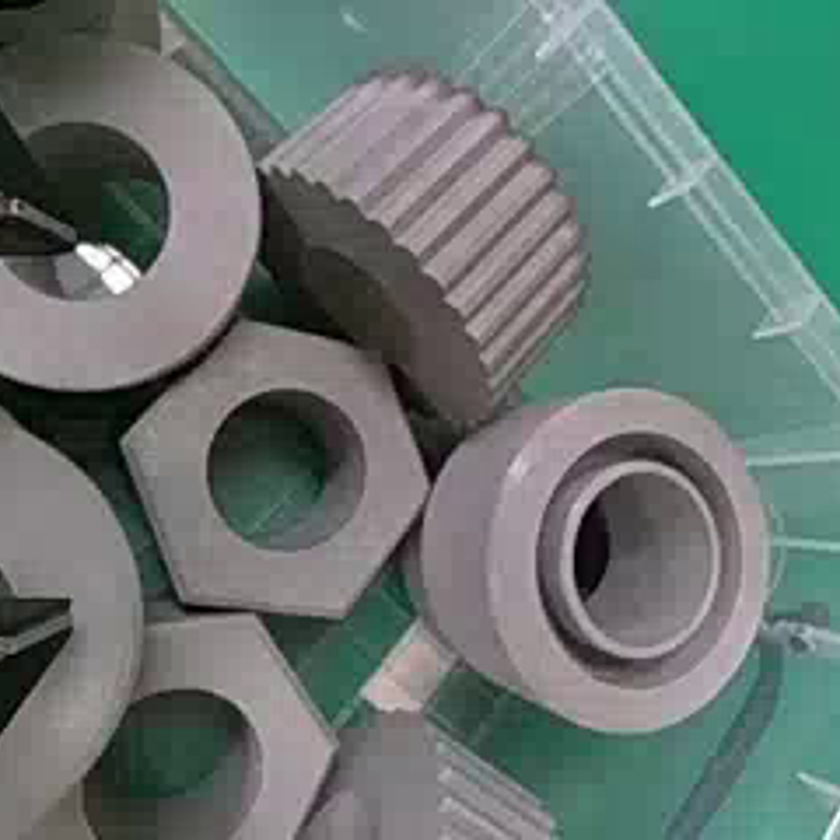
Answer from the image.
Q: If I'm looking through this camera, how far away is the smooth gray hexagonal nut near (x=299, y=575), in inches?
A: 9.0 inches
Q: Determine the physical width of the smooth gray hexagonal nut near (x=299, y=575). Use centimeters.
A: 8.4 centimeters
